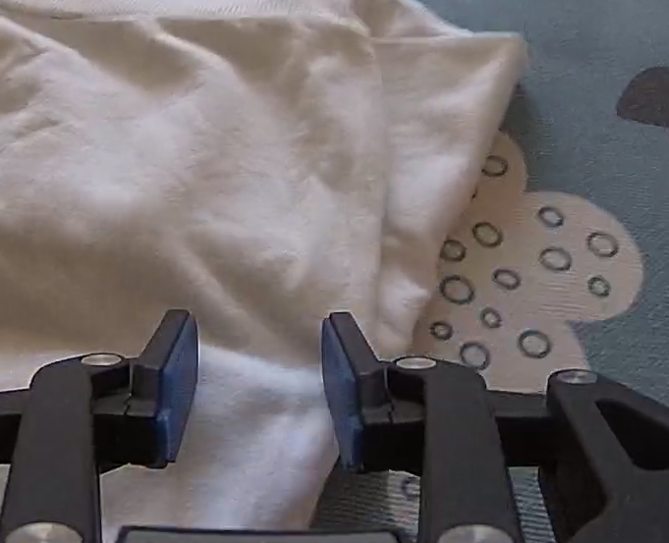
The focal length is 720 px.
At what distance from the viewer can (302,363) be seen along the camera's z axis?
16.1 centimetres

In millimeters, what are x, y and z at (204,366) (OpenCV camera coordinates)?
(-28, 21, 158)

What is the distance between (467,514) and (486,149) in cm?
16.4

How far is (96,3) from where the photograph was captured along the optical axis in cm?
23.8

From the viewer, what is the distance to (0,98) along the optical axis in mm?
199

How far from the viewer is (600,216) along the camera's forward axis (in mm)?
214

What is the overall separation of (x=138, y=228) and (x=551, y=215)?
12.1 centimetres

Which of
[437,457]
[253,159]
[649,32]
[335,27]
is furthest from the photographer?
[649,32]

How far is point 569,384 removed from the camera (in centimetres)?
9.3

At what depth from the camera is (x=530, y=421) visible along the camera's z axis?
0.303 feet

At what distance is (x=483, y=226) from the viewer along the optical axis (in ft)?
0.699

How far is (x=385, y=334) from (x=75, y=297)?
7.5 centimetres

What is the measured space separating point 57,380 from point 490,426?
5.4cm

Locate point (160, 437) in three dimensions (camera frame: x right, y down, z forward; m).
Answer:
(-0.023, 0.023, 0.098)

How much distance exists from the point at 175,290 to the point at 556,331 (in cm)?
10.1

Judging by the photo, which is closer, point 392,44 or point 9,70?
point 9,70

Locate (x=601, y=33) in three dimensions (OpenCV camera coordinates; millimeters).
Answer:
(107, -89, 263)

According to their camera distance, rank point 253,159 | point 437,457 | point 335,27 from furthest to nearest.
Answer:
point 335,27, point 253,159, point 437,457

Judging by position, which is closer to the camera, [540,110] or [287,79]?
[287,79]

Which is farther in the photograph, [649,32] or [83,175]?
[649,32]

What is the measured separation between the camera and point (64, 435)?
0.253 ft

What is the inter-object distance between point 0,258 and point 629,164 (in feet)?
0.623

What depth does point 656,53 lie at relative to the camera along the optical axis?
258mm
